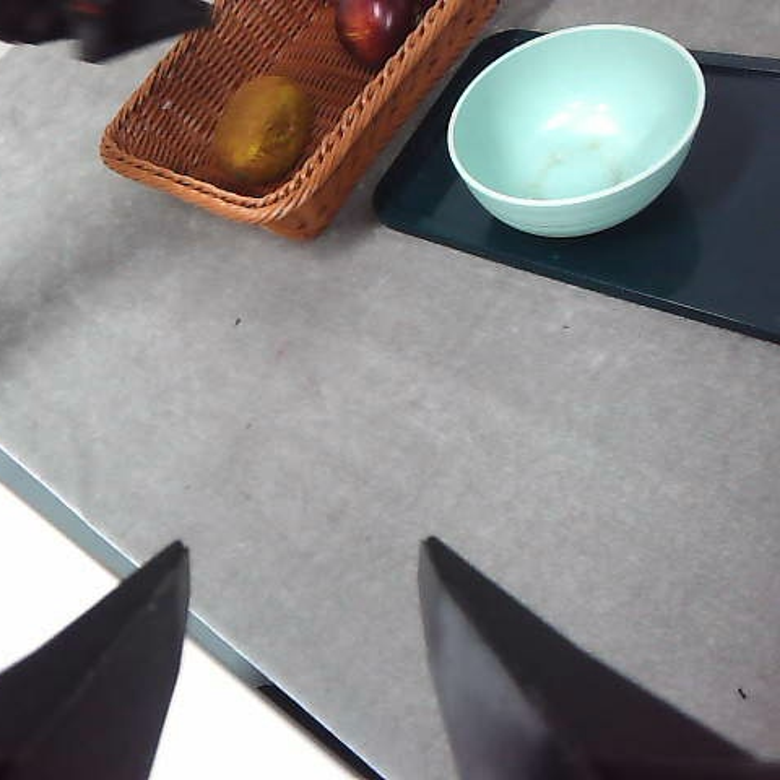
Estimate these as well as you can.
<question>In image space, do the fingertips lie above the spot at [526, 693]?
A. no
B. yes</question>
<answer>B</answer>
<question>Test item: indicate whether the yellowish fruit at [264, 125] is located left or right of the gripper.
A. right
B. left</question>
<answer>B</answer>
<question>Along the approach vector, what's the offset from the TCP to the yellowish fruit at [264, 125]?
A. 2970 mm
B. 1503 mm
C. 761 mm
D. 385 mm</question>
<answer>D</answer>
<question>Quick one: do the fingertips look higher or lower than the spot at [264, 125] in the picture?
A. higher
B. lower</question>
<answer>B</answer>
